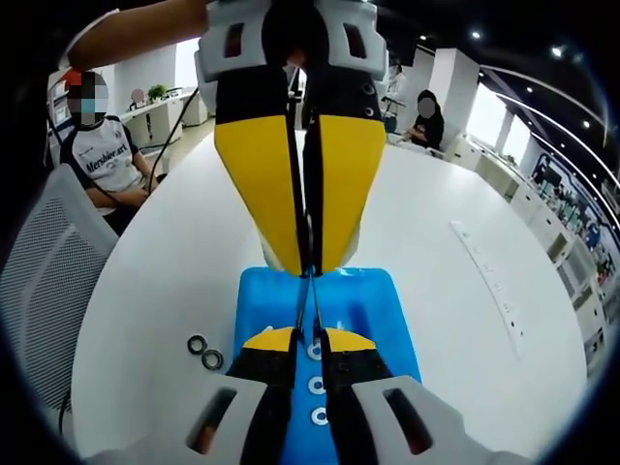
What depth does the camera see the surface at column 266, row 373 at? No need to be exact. 63 mm
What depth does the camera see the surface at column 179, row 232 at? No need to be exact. 234 mm
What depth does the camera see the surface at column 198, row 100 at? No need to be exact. 2698 mm
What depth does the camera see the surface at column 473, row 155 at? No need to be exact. 2086 mm
